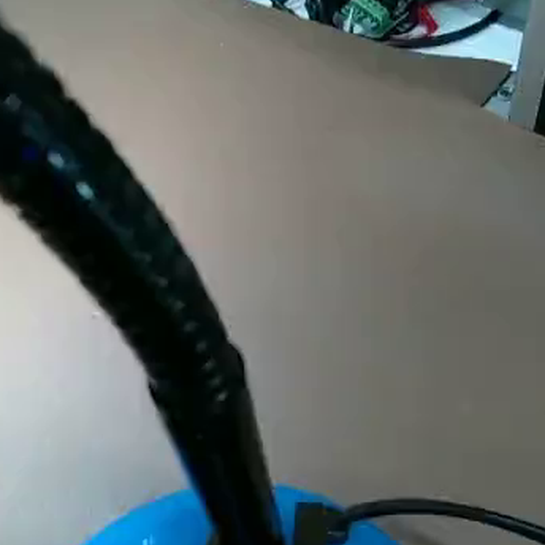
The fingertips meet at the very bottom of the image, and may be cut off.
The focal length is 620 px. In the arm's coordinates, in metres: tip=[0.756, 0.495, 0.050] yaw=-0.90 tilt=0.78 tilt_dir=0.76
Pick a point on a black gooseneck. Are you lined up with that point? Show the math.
Black gooseneck: pixel (141, 273)
Where the gripper would land, going straight down: (275, 529)
Error right in the picture ≈ 0.005 m (measured parallel to the ground, though from here the point appears left of the landing spot)
Error up in the picture ≈ -0.014 m (measured parallel to the ground, though from here the point appears above the landing spot)
Picture right, in the arm's axes = (cos(yaw), sin(yaw)) = (cos(-0.90), sin(-0.90)) = (0.622, -0.783)
Picture up, in the arm's axes = (-sin(yaw), cos(yaw)) = (0.783, 0.622)
Move = error right · picture right + error up · picture up = 0.005 · (0.622, -0.783) + (-0.014) · (0.783, 0.622) = (-0.008, -0.013) m
Target = tip + move = (0.756, 0.495) + (-0.008, -0.013) = (0.748, 0.482) m
Distance to move = √((-0.008)² + (-0.013)²) = 0.015 m
Lined up (within 0.02 m)? 0.015 < 0.02, so yes
